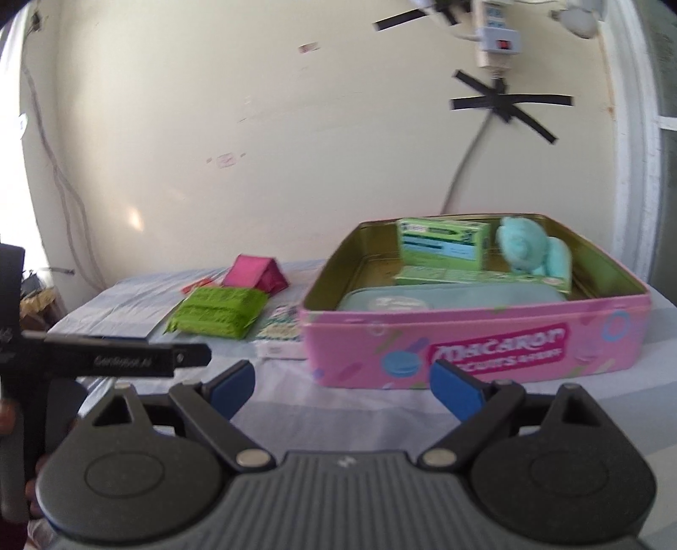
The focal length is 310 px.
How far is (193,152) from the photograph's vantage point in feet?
1.684

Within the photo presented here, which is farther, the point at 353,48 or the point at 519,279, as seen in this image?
the point at 353,48

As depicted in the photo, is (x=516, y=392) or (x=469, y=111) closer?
(x=516, y=392)

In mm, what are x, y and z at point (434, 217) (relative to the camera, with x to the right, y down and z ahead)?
(135, -114, 462)

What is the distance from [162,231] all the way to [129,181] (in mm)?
151

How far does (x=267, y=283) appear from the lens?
0.432 meters

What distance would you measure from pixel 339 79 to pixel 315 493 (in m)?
0.531

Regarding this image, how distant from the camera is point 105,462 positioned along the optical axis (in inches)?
1.72

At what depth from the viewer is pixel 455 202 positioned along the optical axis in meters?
0.484

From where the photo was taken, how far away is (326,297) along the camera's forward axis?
0.295 metres

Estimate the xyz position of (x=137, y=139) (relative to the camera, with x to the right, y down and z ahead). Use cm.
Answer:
(-45.2, -33.0, 51.2)

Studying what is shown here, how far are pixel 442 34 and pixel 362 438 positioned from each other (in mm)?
548

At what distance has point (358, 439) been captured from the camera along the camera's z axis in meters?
0.194

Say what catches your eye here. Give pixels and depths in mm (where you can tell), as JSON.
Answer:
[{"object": "grey-green pouch", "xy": [452, 296], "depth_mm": 271}, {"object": "pink Macaron biscuit tin", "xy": [478, 338], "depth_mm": 197}, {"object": "teal plush toy", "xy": [530, 250], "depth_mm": 298}, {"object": "green wipes pack", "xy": [218, 311], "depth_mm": 347}, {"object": "pink pouch", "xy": [256, 275], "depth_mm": 424}, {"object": "taped cable", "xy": [460, 169]}]

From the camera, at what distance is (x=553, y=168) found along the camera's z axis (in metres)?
0.421

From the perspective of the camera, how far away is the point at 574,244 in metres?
0.311

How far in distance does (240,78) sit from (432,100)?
1.081 ft

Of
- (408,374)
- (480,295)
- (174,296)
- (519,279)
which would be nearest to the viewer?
(408,374)
